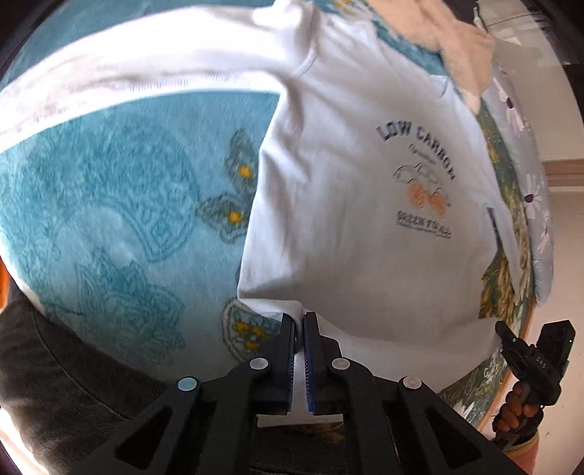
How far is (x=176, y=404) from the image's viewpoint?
5.1 centimetres

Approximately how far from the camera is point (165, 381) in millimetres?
117

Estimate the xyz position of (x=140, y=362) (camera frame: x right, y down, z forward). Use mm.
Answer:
(-102, 80, 112)

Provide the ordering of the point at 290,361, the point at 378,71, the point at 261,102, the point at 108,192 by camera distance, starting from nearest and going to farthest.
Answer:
the point at 290,361, the point at 108,192, the point at 261,102, the point at 378,71

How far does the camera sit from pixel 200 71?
123 mm

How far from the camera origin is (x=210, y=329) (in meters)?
0.13

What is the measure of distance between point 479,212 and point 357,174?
0.750ft

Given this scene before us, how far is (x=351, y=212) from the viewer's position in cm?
16.0

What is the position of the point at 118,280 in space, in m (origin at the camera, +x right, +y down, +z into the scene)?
(-0.105, 0.023, 0.108)

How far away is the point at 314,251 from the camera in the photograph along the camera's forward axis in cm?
14.8

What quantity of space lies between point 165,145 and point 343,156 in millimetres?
121

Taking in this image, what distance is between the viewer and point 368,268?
165 millimetres

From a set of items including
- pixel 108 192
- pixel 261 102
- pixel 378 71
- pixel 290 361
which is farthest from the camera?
pixel 378 71

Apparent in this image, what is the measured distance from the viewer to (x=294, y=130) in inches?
5.67

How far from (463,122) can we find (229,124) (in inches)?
13.08

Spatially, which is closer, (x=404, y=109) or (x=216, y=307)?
(x=216, y=307)

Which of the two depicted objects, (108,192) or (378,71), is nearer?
(108,192)

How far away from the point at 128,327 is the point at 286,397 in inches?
4.41

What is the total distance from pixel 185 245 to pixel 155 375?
9.3 centimetres

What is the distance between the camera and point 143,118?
111 mm

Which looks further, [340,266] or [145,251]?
[340,266]

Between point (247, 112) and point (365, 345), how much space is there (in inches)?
7.33

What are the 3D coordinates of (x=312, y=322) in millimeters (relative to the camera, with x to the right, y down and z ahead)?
(10, 42, 107)
